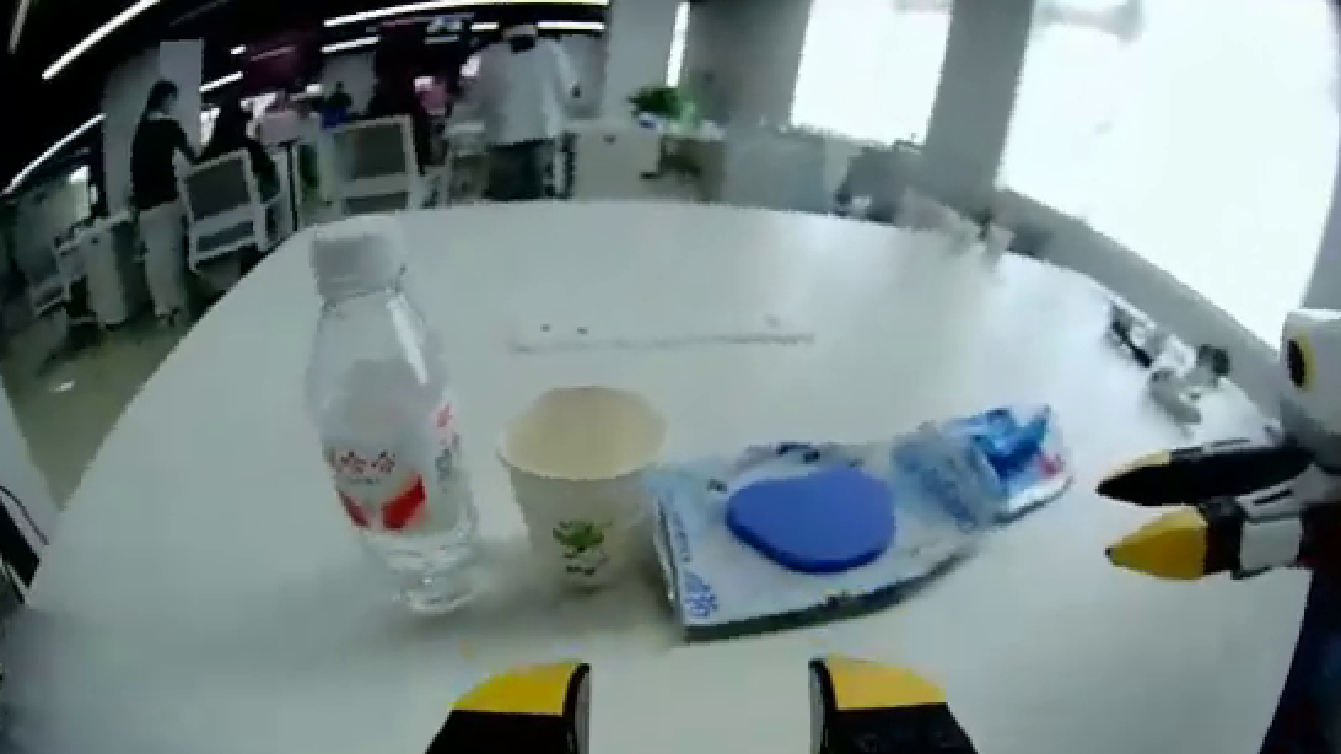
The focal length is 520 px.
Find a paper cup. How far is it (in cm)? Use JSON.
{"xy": [578, 450], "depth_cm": 25.2}
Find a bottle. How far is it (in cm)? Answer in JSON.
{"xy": [377, 377], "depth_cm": 15.6}
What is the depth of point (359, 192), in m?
1.94
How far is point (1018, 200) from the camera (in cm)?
206.5
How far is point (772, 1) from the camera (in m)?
3.75
